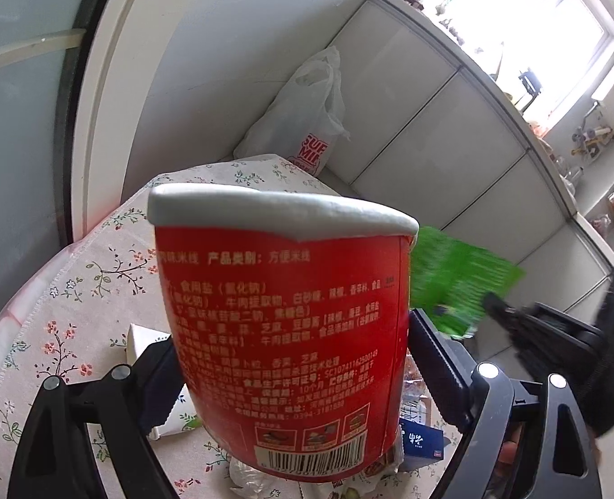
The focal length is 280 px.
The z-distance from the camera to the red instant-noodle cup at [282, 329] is 63 mm.
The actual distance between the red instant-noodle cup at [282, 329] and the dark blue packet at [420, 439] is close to 284 mm.
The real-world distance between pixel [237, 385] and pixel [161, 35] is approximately 217 mm.
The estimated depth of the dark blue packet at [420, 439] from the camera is 231 mm.
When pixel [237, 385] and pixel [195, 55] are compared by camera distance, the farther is pixel [195, 55].
